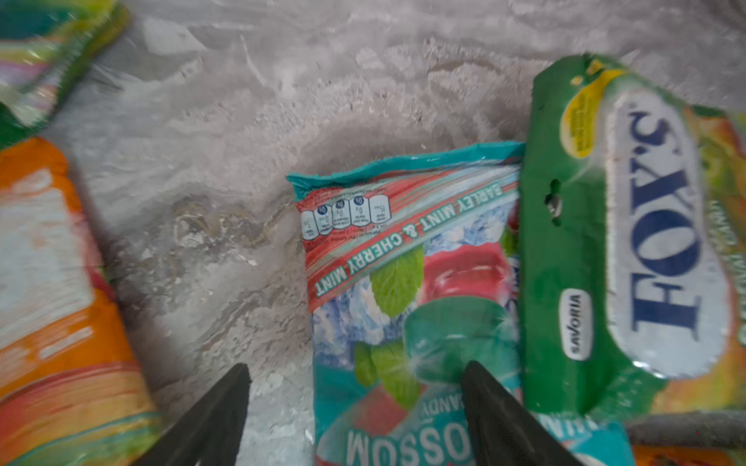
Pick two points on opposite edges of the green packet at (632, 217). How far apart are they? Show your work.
Real span ≈ 11.8 cm
Opposite edges: (632, 72), (632, 416)
Span in pixels = 416 - 72 = 344 px
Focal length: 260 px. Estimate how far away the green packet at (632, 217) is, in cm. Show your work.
Depth = focal length × real span / span in pixels = 260 × 11.8 / 344 = 8.9 cm
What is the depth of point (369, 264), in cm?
10.3
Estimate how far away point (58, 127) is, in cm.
13.7
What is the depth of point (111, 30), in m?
0.13
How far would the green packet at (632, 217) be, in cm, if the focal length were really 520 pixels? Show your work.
Depth = focal length × real span / span in pixels = 520 × 11.8 / 344 = 17.8 cm
